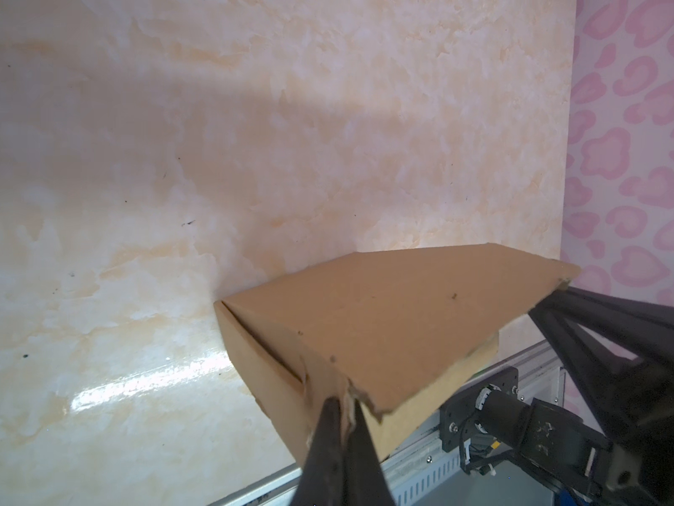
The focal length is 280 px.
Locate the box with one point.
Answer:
(383,315)

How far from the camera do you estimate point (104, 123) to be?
0.197m

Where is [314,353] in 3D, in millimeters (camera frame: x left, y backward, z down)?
(8, -96, 32)

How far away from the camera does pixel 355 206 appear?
30.9 cm

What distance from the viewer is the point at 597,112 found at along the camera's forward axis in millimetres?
560

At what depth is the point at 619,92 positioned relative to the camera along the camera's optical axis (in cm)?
53.2

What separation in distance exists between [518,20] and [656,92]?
0.971 ft

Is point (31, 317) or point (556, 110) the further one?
point (556, 110)

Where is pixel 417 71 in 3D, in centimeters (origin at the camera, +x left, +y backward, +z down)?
(-9.7, -33.9, -20.4)

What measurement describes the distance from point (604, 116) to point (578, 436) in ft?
1.839

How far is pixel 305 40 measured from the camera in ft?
0.869

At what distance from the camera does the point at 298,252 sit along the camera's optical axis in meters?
0.279

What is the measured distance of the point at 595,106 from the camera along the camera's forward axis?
563 mm

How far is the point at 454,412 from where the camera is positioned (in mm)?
413

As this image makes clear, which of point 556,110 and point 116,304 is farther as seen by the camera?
point 556,110

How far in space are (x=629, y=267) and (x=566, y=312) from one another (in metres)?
0.586

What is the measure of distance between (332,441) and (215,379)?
0.212 m

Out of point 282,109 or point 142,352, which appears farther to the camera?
point 282,109
